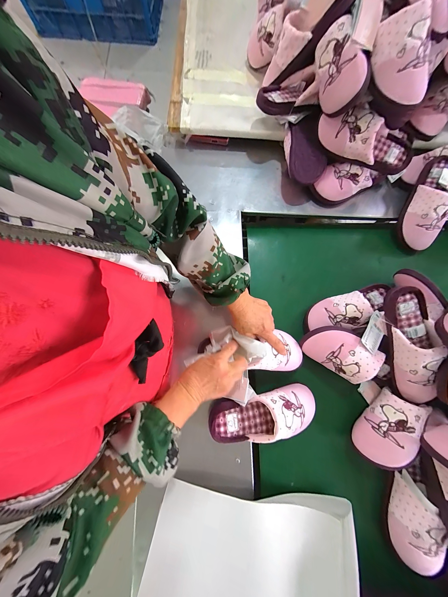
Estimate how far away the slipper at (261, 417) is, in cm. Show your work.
Edge pixels: (209, 429), (315, 405)
Real size across the view ≈ 22.4 cm
Apparent size = sqrt((315 - 209)^2 + (429 - 405)^2) = 109 px
Focal length ≈ 200 px
Depth = focal length * real size / apparent size = 200 * 22.4 / 109 = 41.1 cm
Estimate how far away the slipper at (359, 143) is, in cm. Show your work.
Edge pixels: (318, 120), (412, 152)
Real size across the view ≈ 23.9 cm
Apparent size = sqrt((412 - 318)^2 + (152 - 120)^2) = 99 px
Depth = focal length * real size / apparent size = 200 * 23.9 / 99 = 48.3 cm
